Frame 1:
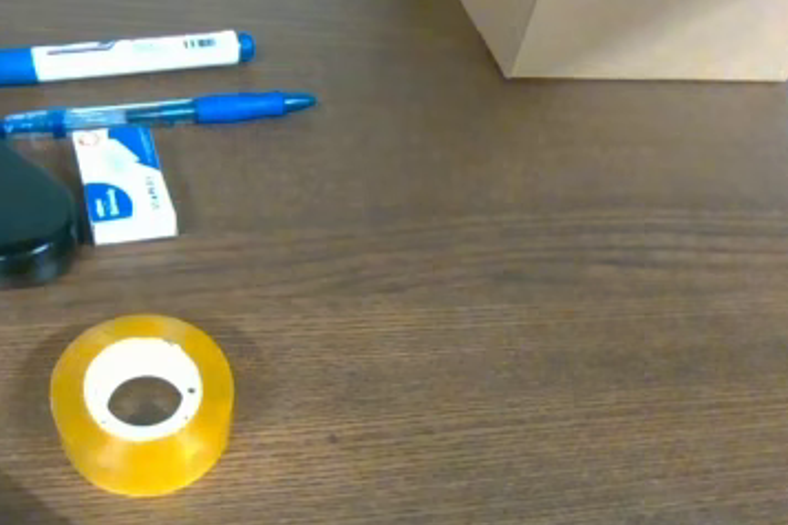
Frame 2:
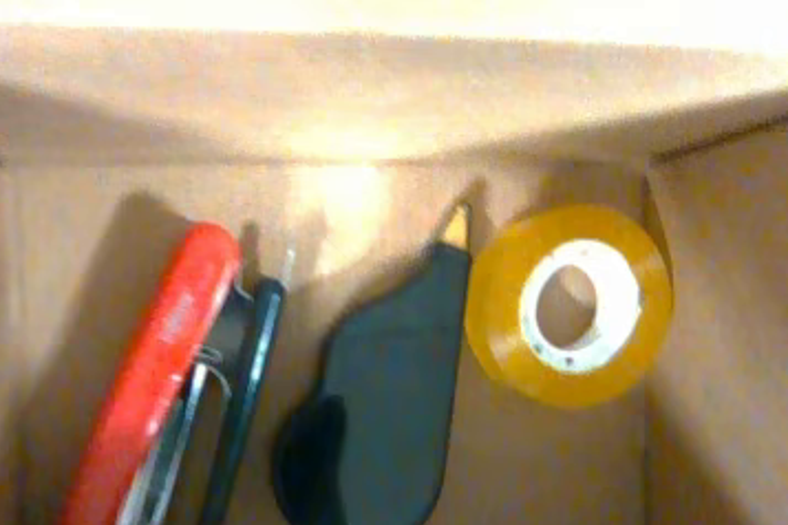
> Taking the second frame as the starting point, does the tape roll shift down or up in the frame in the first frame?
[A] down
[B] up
[A] down
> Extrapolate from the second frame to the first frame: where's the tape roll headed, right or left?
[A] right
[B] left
[B] left
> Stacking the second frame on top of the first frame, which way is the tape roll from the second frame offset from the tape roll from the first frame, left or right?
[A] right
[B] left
[A] right
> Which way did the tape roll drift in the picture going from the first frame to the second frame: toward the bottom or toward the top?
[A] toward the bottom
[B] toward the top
[B] toward the top
